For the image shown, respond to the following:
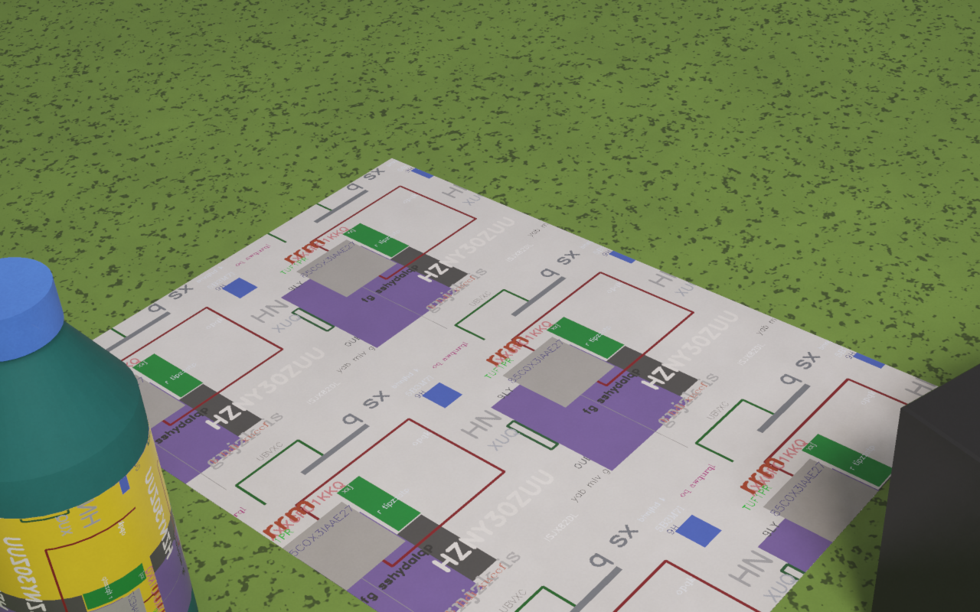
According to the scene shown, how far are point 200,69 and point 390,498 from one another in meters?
0.362

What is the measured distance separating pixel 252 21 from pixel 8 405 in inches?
19.26

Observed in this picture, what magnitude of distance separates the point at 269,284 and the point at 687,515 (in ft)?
0.726

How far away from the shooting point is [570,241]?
2.093 feet

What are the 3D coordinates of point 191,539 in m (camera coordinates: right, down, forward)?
(-0.104, 0.081, 0.505)

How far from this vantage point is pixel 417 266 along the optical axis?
0.629 m

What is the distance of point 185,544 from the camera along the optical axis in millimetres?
503

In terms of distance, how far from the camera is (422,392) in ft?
1.841

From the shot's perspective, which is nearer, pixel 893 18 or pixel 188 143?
pixel 188 143

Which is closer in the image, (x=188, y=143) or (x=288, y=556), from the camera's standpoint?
(x=288, y=556)

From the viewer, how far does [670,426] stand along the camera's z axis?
1.760ft

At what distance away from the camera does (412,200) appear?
0.672 meters

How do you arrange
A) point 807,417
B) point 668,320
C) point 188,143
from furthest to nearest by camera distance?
1. point 188,143
2. point 668,320
3. point 807,417

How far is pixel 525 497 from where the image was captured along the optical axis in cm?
51.1

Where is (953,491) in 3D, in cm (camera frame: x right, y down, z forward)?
(12.6, 5.0, 39.4)

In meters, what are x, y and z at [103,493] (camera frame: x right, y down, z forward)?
(-0.108, 0.052, 0.405)

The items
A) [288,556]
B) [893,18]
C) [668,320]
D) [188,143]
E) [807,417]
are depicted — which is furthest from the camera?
[893,18]

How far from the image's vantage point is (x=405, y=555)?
19.37 inches

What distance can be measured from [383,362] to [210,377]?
6.9 cm

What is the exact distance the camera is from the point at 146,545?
42.7 centimetres

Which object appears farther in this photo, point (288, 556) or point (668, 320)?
point (668, 320)

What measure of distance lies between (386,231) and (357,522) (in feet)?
0.601

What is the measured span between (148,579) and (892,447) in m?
0.263
